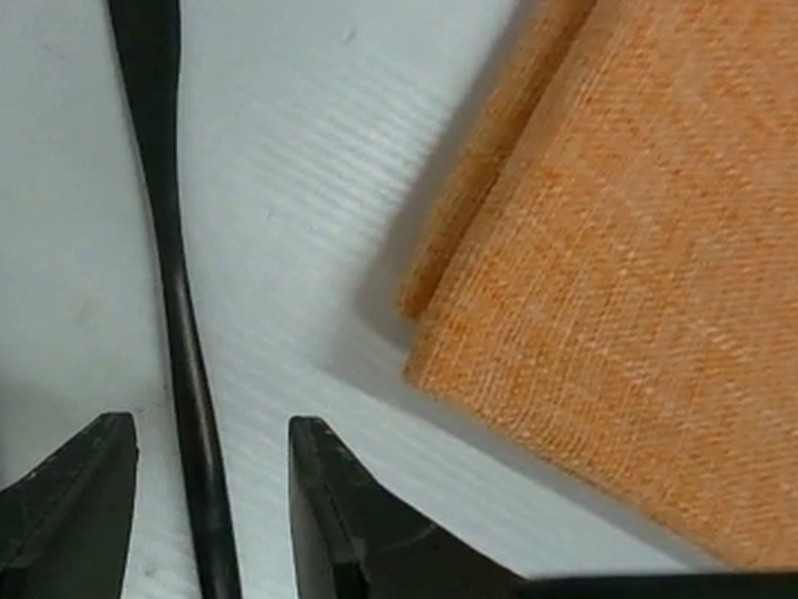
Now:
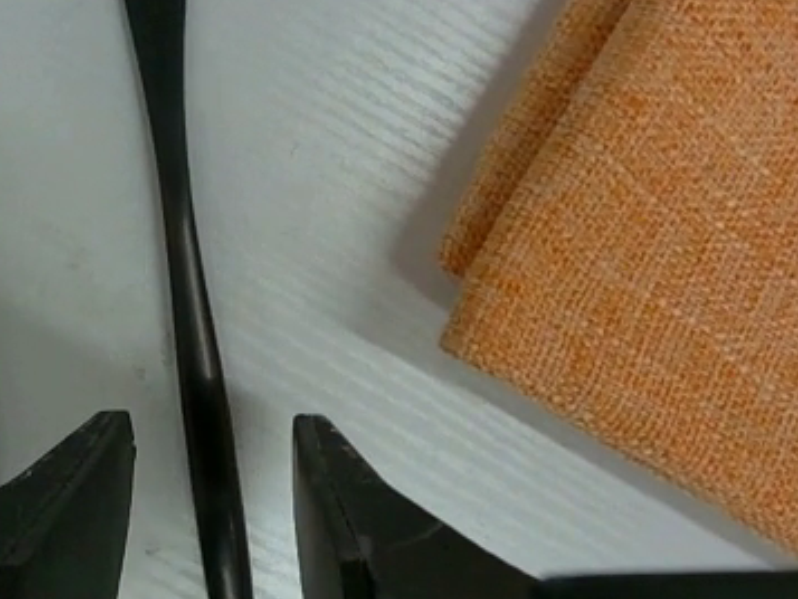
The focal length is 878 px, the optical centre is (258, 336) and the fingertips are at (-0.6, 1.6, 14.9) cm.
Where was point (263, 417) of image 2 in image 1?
[250, 449]
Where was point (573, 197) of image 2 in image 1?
[506, 252]
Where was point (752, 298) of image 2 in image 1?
[651, 332]
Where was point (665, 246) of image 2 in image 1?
[580, 291]
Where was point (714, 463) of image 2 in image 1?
[629, 470]
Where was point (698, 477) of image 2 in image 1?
[617, 482]
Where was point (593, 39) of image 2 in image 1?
[515, 123]
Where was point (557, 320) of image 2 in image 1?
[497, 354]
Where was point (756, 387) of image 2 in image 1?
[659, 406]
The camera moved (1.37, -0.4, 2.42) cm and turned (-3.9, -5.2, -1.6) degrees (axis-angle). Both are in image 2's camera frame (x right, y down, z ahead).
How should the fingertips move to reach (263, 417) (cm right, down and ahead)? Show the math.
In image 1: (250, 449)
Lens distortion: small
Without the rotation = (250, 449) rotated by (3.9, 5.2, 1.6) degrees = (327, 390)
Shift in x = 327 - 263 = 64 px
Pixels from centre = 327 - 258 = 69 px
Depth = (focal length · move right - pixels from centre · move ahead) / shift = (878 · 1.37 - 69 · 2.42) / 64 = (1202.86 - 166.98) / 64 = 1035.88 / 64 = 16.2 cm
Right of the camera = (x - centre x) · depth / focal length = (263 - 258) · 16.2 / 878 = 0.1 cm
Down from the camera = (y - centre y) · depth / focal length = (417 - 336) · 16.2 / 878 = 1.5 cm
Offset = (right, down, depth) - fingertips = (0.1, 1.5, 16.2) - (-0.6, 1.6, 14.9) = (0.7, -0.1, 1.3) cm
Between the fingers? maybe
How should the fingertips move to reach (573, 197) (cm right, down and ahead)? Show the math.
In image 1: (506, 252)
Lens distortion: small
Without the rotation = (506, 252) rotated by (3.9, 5.2, 1.6) degrees = (600, 196)
Shift in x = 600 - 573 = 27 px
Pixels from centre = 600 - 258 = 342 px
Depth = (focal length · move right - pixels from centre · move ahead) / shift = (878 · 1.37 - 342 · 2.42) / 27 = (1202.86 - 827.64) / 27 = 375.22 / 27 = 13.9 cm
Right of the camera = (x - centre x) · depth / focal length = (573 - 258) · 13.9 / 878 = 5.0 cm
Down from the camera = (y - centre y) · depth / focal length = (197 - 336) · 13.9 / 878 = -2.2 cm
Offset = (right, down, depth) - fingertips = (5.0, -2.2, 13.9) - (-0.6, 1.6, 14.9) = (5.6, -3.8, -1.0) cm
Between the fingers? no
